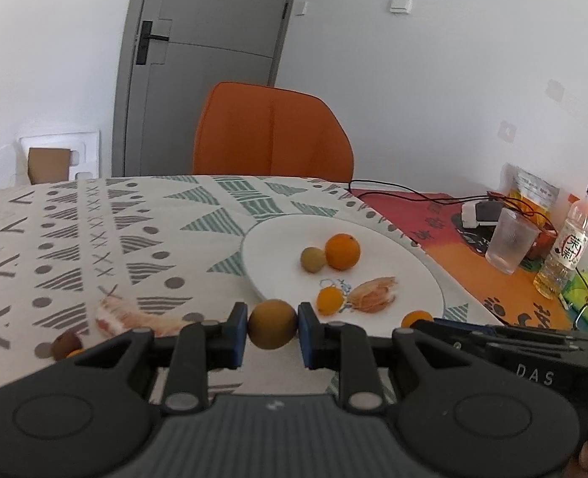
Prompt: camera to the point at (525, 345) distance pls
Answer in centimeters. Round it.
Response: 12 centimeters

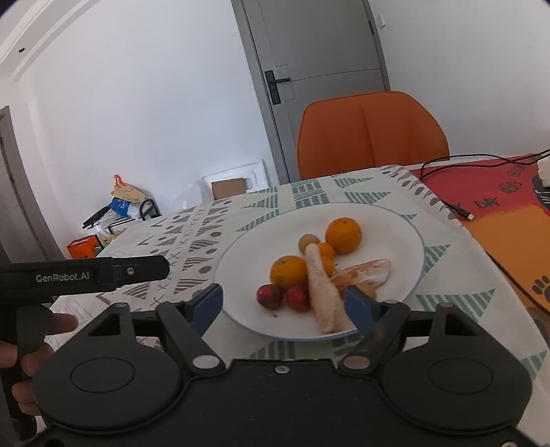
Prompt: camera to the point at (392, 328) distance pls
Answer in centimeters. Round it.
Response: 7 centimeters

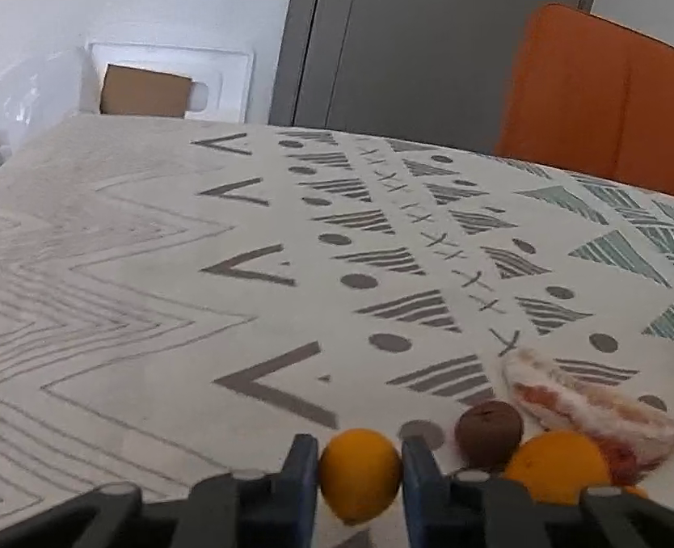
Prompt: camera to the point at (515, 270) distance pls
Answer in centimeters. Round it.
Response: 34 centimeters

